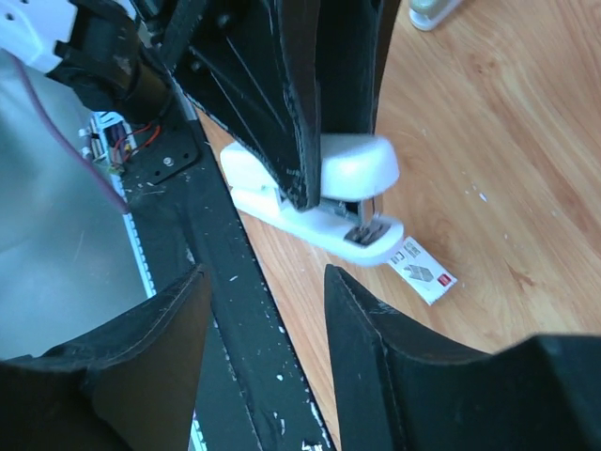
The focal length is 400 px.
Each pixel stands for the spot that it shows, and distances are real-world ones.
Distance (the point at [149, 17], the point at [265, 112]) - 5 centimeters
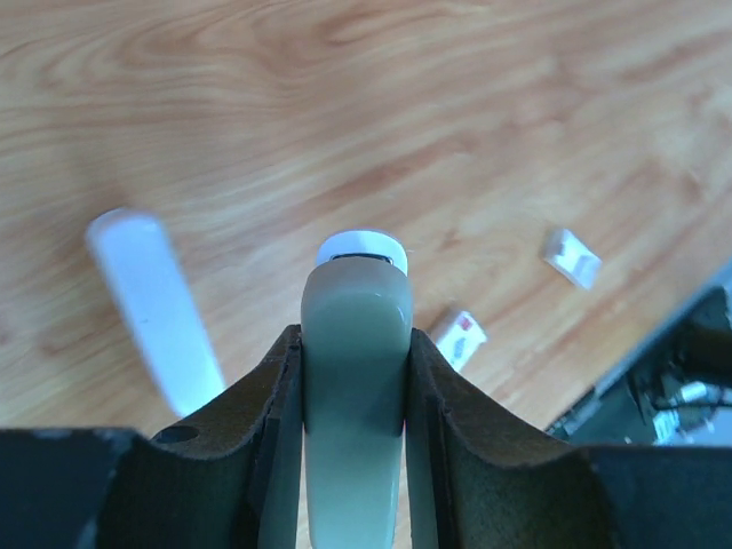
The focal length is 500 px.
Distance (the point at [33, 411], the point at [677, 400]) - 60 centimeters
